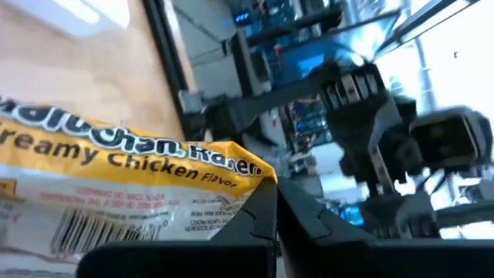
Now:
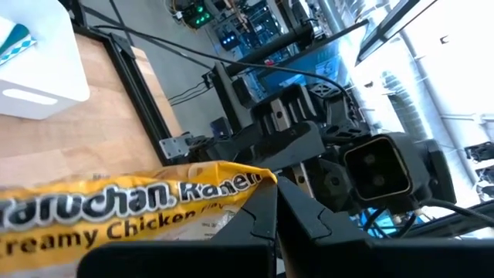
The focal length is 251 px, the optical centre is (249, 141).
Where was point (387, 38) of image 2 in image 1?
[402, 42]
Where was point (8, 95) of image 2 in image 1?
[57, 2]
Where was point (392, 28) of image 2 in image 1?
[410, 32]
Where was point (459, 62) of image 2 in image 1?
[466, 79]
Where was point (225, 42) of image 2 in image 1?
[238, 19]
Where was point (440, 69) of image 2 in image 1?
[446, 83]
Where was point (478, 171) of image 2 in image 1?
[460, 188]
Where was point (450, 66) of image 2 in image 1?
[456, 82]
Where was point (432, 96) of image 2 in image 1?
[433, 108]
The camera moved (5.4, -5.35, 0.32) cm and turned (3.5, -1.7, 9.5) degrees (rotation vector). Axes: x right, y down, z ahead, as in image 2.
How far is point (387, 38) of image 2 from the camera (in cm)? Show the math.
Match in image 1: (402, 42)
Lens distortion: small
With the camera's turn undone = (402, 42) rotated by (-3.5, 1.7, -9.5) degrees = (391, 34)
Parallax in x = 391 - 387 = 4 px, too small to triangulate
Depth by eye ≈ 279.5 cm
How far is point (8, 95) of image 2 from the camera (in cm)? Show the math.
Match in image 1: (57, 2)
Lens distortion: small
With the camera's turn undone = (57, 2) rotated by (-3.5, 1.7, -9.5) degrees = (56, 55)
Parallax in x = 56 - 8 = 48 px
Pixels from centre = 56 - 249 = -193 px
Depth = (focal length · move right - pixels from centre · move ahead) / parallax = (251 · 5.4 - (-193) · 0.32) / 48 = (1355.4 - (-61.76)) / 48 = 1417.16 / 48 = 29.5 cm
